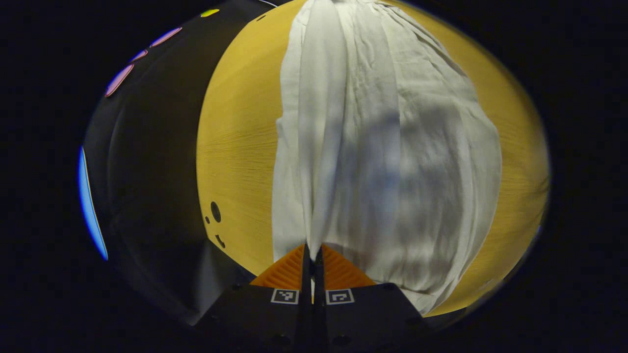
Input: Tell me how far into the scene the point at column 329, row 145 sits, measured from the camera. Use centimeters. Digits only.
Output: 14.0
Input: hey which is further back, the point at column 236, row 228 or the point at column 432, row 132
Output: point at column 236, row 228
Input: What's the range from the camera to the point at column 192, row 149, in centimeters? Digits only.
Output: 33.4
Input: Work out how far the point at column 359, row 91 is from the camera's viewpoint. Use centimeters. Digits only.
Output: 13.0
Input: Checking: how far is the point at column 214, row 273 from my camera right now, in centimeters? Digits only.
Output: 31.8
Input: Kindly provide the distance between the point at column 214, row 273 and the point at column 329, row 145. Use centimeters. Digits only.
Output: 50.4
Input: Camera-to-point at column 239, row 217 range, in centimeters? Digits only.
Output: 25.1
